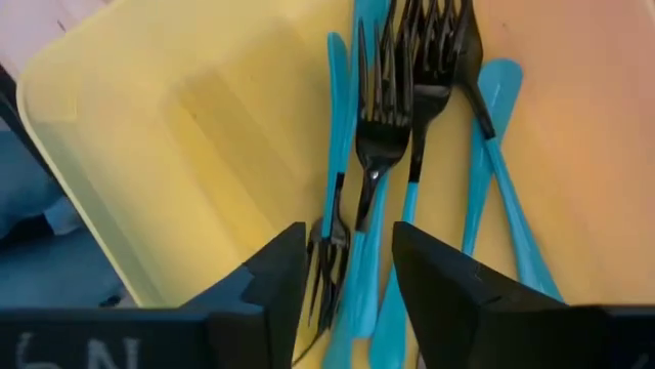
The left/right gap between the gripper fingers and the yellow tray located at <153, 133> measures 104 mm left.
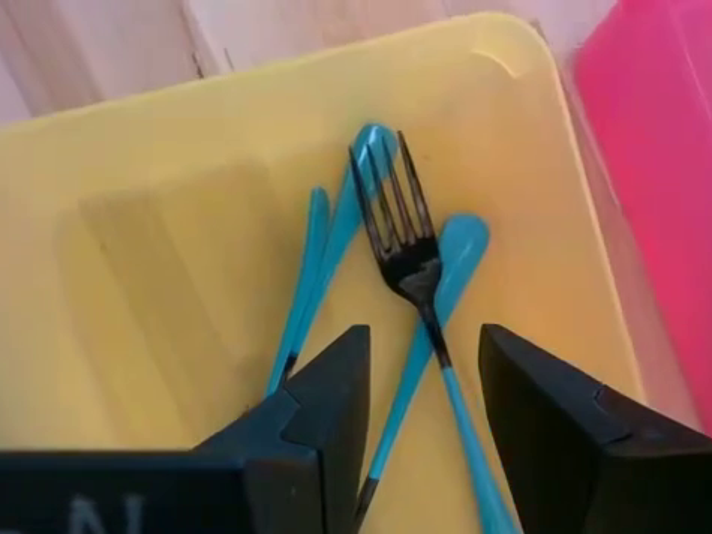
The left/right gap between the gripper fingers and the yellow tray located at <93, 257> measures 125 mm left.
